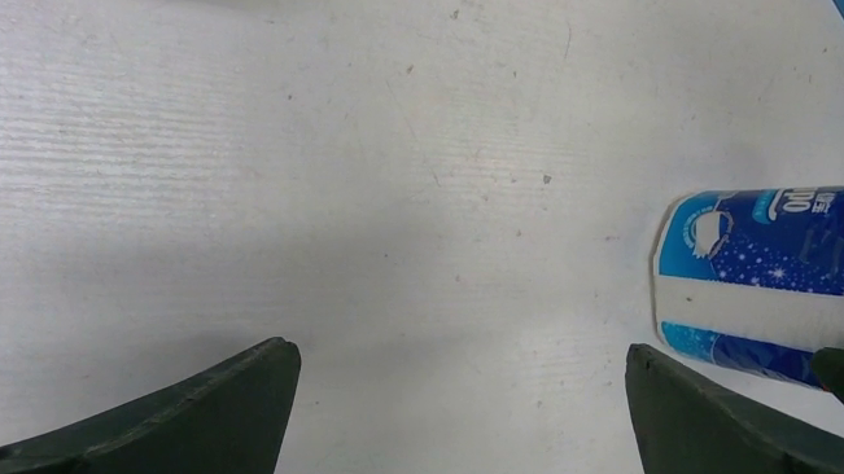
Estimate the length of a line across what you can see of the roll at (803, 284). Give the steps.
True span ~ 9.5 cm
Edges: (800, 188), (808, 386)
Span in pixels = sqrt((808 - 800)**2 + (386 - 188)**2) = 198 px
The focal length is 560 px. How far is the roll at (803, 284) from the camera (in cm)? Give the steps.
Distance = focal length * true span / span in pixels = 560 * 9.5 / 198 = 26.9 cm
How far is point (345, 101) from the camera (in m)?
0.22
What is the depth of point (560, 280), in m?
0.29
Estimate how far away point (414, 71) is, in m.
0.24
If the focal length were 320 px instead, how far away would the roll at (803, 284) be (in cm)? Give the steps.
Distance = focal length * true span / span in pixels = 320 * 9.5 / 198 = 15.4 cm
